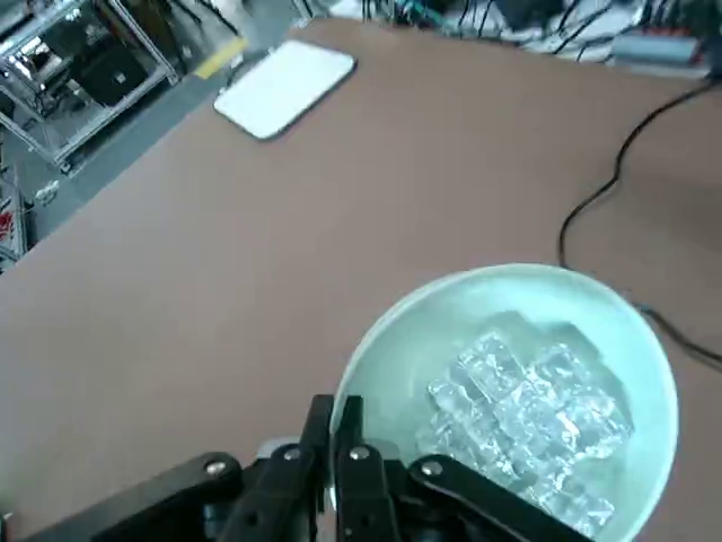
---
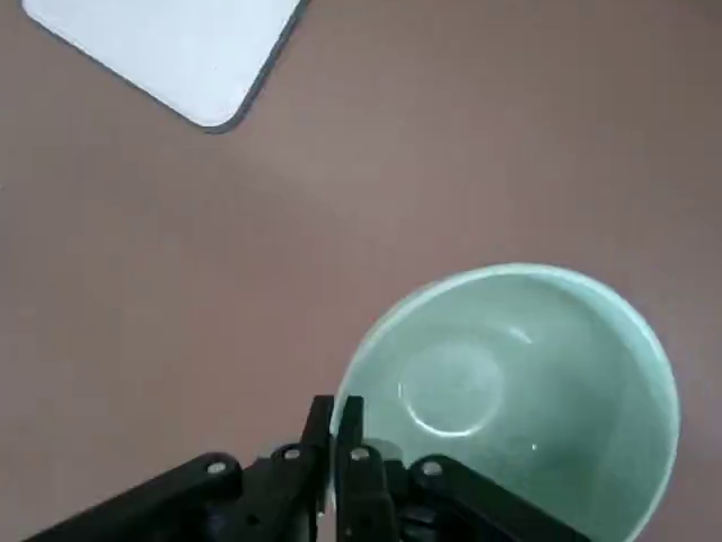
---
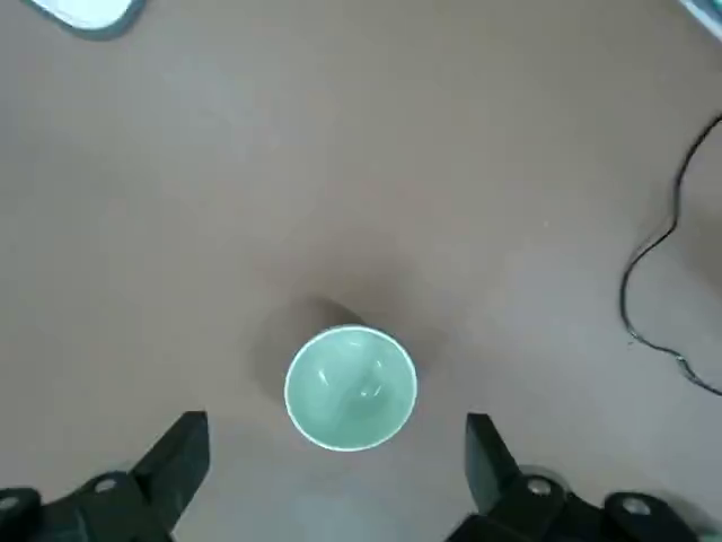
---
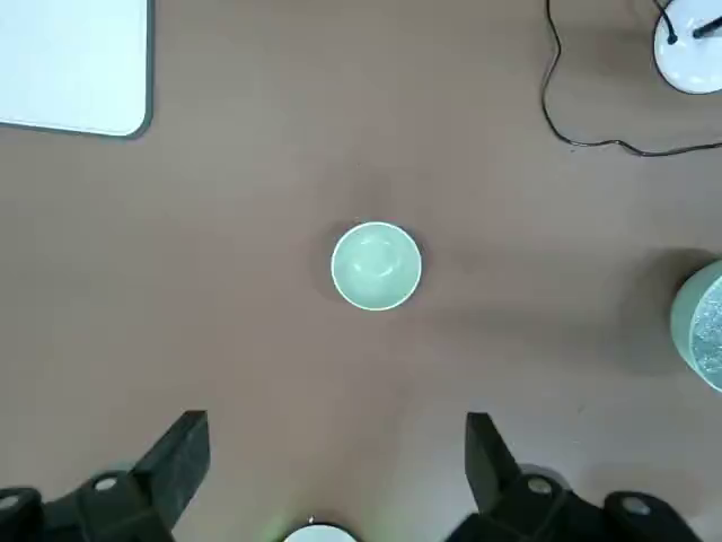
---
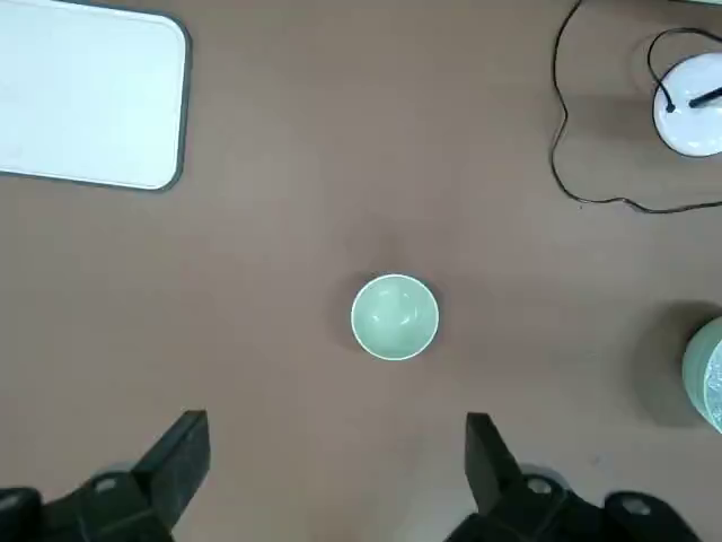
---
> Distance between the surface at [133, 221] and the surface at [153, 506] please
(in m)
0.620 meters
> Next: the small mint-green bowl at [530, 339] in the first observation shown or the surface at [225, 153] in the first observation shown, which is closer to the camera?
the small mint-green bowl at [530, 339] in the first observation shown
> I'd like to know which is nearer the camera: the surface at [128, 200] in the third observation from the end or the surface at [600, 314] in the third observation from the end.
the surface at [128, 200] in the third observation from the end
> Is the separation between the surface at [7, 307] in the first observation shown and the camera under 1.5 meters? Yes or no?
yes
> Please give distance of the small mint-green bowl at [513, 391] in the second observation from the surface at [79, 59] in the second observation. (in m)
0.589 meters
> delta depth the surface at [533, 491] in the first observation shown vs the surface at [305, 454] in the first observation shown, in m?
0.053 meters
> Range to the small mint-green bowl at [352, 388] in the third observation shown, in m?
0.439 meters
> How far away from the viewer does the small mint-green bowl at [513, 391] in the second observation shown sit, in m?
0.185 meters
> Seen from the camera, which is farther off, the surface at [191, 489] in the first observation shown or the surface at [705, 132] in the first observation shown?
the surface at [705, 132] in the first observation shown
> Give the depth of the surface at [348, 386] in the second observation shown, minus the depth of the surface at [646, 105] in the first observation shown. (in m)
-0.351 meters
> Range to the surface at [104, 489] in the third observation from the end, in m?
0.094 meters
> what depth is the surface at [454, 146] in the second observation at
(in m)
0.441 meters
